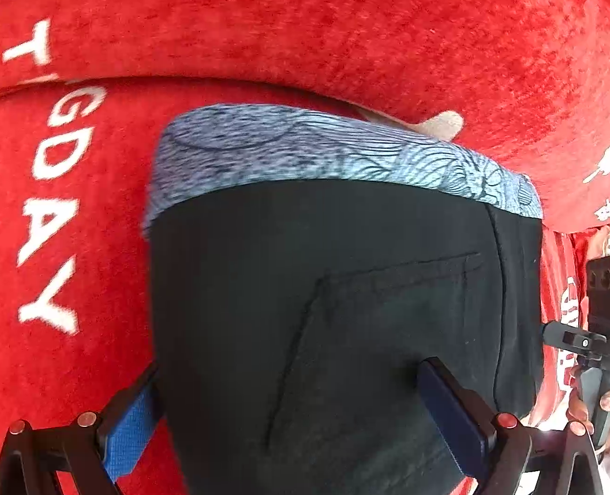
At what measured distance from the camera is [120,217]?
0.116 m

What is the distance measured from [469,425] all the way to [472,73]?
17.8 cm

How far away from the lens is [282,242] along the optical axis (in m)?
0.086

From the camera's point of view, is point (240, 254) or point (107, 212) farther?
point (107, 212)

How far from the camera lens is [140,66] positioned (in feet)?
0.344

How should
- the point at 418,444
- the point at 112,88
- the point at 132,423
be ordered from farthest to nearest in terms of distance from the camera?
the point at 112,88 > the point at 418,444 > the point at 132,423

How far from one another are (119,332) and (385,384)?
0.114m

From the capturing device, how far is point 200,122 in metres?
0.090

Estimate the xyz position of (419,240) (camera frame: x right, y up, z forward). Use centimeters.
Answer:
(4.7, 0.3, 11.1)

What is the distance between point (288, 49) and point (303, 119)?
5.5cm

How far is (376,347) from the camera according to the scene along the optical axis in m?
0.095

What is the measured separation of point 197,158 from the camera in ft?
0.286

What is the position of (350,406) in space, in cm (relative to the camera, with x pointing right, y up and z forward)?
(1.6, -5.4, 8.6)

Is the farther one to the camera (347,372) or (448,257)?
(448,257)

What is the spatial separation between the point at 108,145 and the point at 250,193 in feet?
0.325

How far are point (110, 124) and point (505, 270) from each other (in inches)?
9.35

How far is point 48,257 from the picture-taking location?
0.095 meters

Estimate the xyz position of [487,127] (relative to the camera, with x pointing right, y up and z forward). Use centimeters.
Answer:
(14.6, 9.9, 18.2)

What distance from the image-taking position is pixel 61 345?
9.0 cm

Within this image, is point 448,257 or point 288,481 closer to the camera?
point 288,481

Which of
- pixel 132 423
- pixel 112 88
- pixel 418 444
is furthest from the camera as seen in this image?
pixel 112 88

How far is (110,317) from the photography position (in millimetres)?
104

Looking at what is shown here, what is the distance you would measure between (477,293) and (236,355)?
12.0 cm
